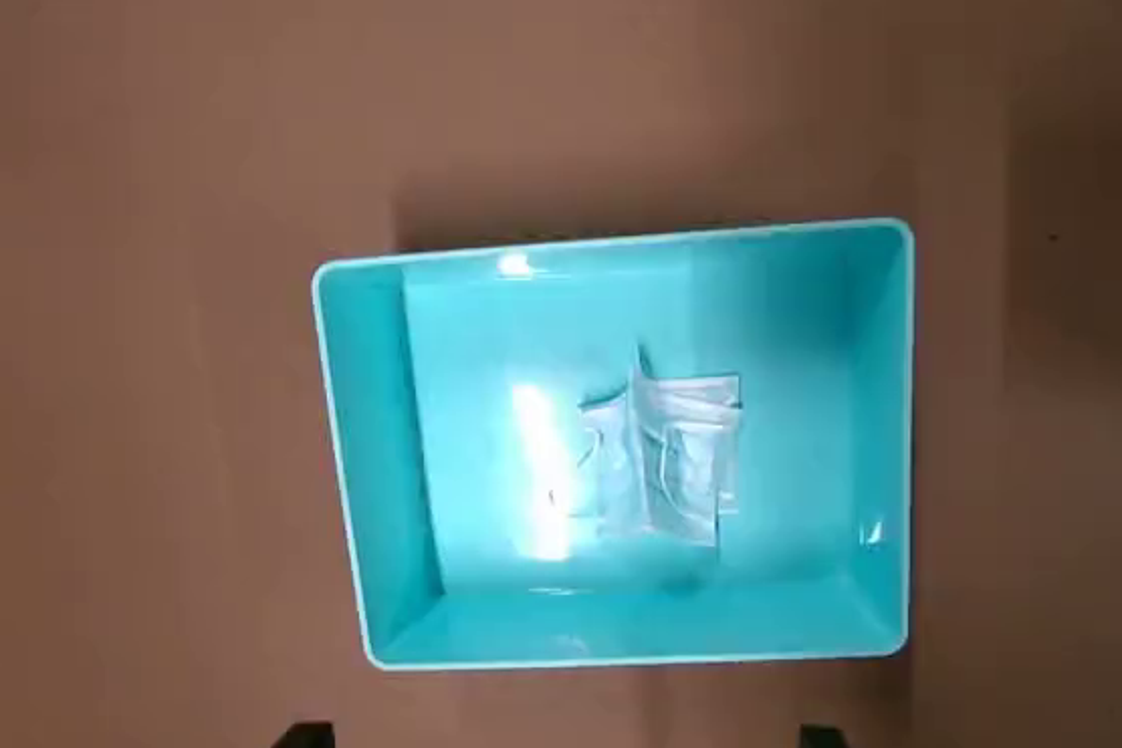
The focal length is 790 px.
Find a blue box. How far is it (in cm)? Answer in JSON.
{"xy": [376, 462], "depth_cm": 48.7}
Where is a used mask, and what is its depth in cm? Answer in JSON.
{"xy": [664, 462], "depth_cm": 53.5}
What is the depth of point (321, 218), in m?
0.52
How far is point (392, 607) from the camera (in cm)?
49.9
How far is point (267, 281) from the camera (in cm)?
52.9
